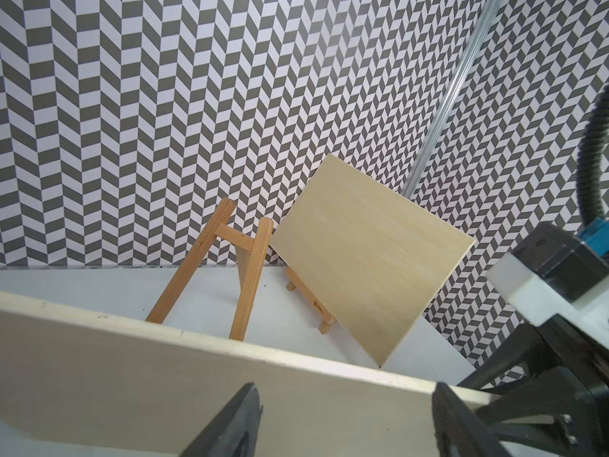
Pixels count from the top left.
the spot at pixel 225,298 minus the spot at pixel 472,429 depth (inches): 20.6
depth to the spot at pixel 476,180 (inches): 29.8
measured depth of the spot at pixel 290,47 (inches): 20.6
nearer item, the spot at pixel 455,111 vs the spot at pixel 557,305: spot at pixel 557,305
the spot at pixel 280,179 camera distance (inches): 25.9
